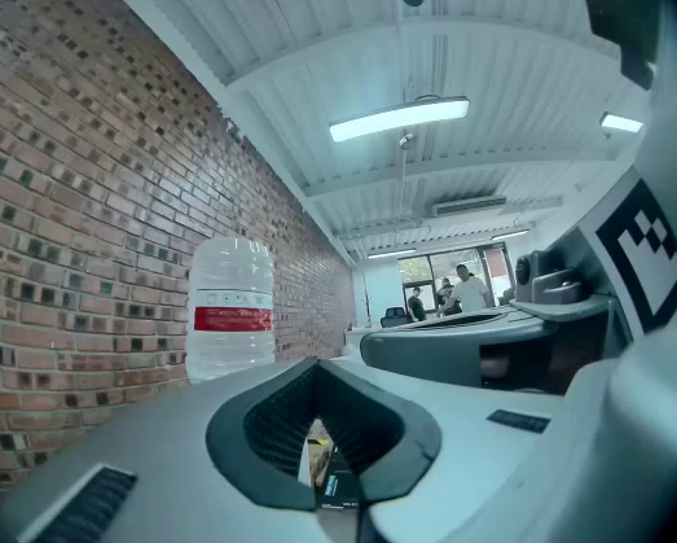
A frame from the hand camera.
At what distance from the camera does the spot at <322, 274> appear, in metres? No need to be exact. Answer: approx. 2.77 m
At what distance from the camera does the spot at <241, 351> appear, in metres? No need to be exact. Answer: approx. 0.40 m
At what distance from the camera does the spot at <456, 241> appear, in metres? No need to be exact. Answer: approx. 4.47 m
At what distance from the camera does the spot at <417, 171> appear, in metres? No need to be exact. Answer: approx. 2.27 m
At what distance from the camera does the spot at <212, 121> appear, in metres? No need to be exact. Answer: approx. 0.85 m
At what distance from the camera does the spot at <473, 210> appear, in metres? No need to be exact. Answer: approx. 2.99 m
